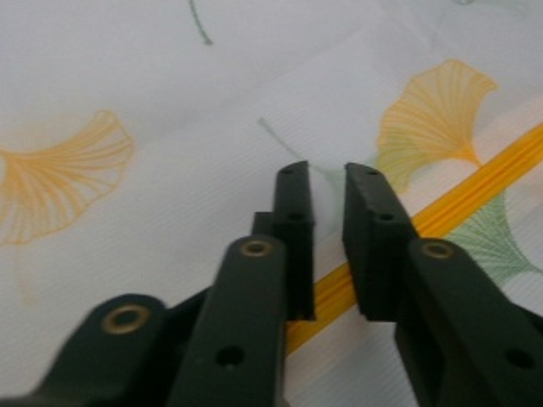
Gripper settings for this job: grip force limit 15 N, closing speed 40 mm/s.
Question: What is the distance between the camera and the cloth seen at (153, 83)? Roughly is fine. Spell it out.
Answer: Fourteen centimetres

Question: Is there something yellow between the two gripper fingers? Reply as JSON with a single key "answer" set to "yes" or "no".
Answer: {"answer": "yes"}

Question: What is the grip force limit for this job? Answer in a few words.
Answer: 15 N

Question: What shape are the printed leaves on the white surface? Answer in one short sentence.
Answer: The printed leaves are fan-shaped.

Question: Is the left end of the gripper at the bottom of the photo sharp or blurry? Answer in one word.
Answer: Blurry

